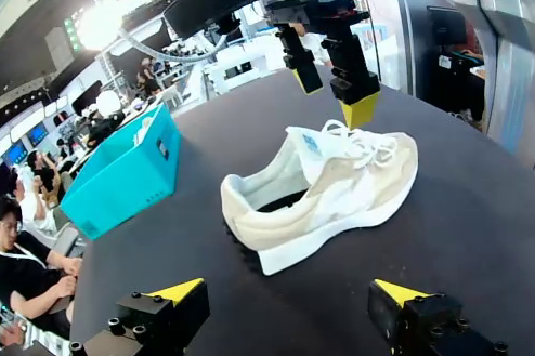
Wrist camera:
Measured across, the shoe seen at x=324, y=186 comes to 0.138 metres.
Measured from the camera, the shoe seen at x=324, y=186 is 0.225 metres away.
